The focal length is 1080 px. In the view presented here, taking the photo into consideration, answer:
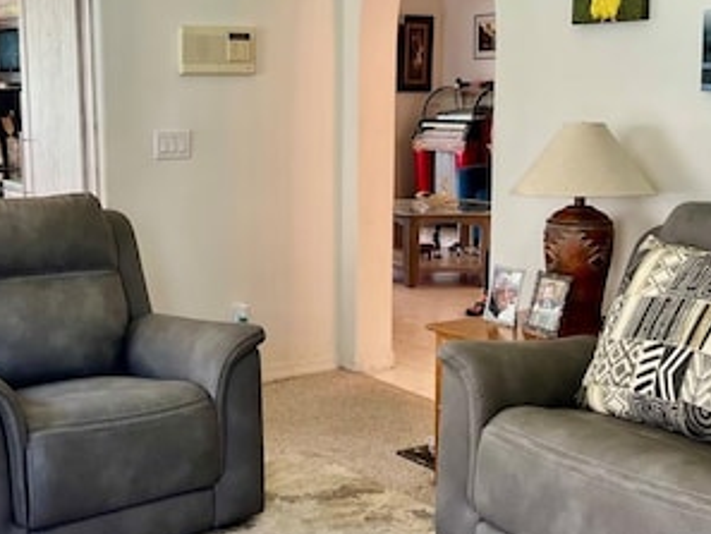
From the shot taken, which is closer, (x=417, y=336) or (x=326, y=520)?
(x=326, y=520)

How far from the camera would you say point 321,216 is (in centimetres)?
502

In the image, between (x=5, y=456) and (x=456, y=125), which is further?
(x=456, y=125)

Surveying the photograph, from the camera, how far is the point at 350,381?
4.90 metres

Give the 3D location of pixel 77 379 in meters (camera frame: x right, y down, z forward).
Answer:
(-0.85, 0.34, 3.25)

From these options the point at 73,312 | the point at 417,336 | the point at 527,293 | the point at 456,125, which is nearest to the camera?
the point at 73,312

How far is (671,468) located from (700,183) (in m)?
1.30

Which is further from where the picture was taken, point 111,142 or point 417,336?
point 417,336

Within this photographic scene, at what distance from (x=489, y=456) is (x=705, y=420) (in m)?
0.54

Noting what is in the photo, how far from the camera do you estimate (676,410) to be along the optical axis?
9.09 feet

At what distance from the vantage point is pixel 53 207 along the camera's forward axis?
11.2 feet

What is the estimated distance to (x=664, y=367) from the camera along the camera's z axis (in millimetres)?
2819

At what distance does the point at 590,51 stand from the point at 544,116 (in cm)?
31

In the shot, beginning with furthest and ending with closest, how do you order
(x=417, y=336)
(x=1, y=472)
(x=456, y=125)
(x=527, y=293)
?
(x=456, y=125) → (x=417, y=336) → (x=527, y=293) → (x=1, y=472)

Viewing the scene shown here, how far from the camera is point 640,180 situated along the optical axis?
3.51 meters

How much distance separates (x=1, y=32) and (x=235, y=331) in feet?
10.0

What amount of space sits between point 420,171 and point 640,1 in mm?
5097

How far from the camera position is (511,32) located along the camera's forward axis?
4.11 meters

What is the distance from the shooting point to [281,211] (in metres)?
4.89

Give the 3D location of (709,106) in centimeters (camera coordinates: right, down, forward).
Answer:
(110, -50, 350)

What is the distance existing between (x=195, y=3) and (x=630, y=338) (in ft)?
8.13

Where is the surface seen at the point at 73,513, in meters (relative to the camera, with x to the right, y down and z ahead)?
(-0.75, 0.66, 2.85)

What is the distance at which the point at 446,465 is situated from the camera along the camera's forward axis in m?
3.10
